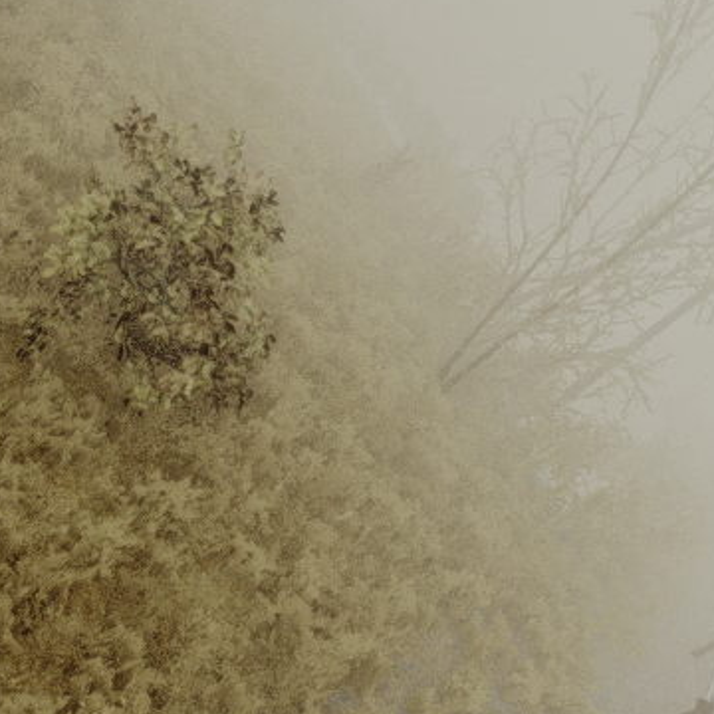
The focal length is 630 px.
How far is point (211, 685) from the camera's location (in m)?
5.26

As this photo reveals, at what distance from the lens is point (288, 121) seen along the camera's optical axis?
582 inches

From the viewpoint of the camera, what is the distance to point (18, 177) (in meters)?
7.00

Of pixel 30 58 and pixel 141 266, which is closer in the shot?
pixel 141 266

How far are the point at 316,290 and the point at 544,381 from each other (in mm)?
6948

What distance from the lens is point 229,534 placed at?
6.18 m

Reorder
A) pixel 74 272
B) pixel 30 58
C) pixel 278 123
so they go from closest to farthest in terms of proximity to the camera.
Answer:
pixel 74 272 < pixel 30 58 < pixel 278 123

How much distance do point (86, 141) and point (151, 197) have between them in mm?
2497

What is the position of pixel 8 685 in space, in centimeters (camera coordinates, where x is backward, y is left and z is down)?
(-438, 218, 208)

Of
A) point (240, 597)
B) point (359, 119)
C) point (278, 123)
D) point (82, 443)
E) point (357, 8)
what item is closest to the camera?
point (82, 443)

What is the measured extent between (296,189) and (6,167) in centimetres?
645

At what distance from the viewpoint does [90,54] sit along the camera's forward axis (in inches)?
392

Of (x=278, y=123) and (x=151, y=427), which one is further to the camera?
(x=278, y=123)

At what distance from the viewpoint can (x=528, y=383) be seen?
15.9 metres

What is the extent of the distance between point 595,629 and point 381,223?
391 inches

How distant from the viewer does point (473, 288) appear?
14.8m

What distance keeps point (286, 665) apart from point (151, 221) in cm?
400

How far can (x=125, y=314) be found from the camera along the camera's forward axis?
17.6 feet

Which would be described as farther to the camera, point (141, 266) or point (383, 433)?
point (383, 433)

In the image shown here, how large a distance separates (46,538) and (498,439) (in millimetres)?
10455

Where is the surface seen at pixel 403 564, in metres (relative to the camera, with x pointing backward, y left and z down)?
(-8.40, -0.66, 2.70)

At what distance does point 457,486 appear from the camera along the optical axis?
414 inches

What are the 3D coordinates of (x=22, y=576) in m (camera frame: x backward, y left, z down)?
(-4.79, 2.30, 1.52)
